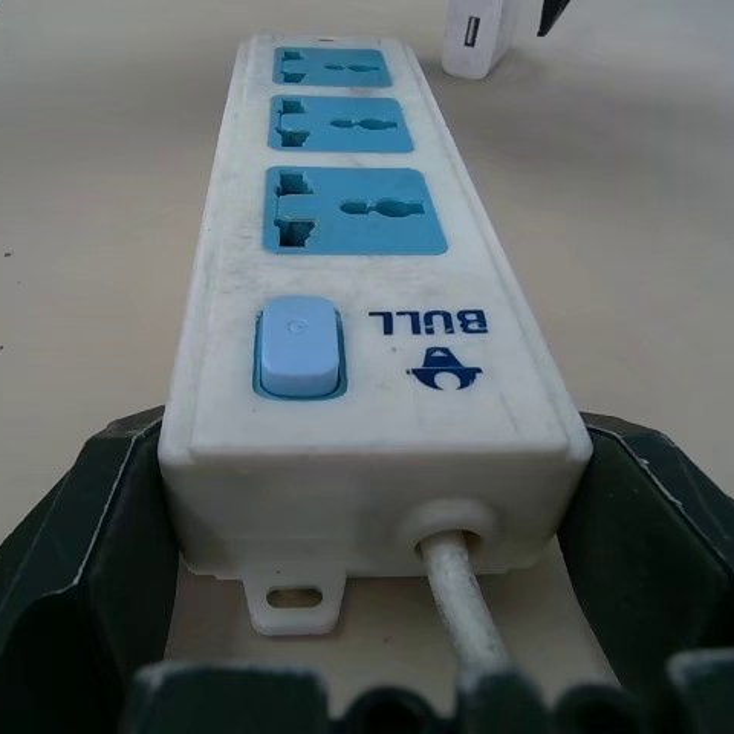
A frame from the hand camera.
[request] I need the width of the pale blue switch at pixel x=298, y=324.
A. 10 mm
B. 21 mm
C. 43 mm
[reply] A.
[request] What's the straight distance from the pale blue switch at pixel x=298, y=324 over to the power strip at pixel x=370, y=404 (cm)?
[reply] 1.5 cm
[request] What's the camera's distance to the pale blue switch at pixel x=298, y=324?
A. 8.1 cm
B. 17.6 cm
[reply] A.
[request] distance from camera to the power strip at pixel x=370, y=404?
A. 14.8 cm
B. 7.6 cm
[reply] B.
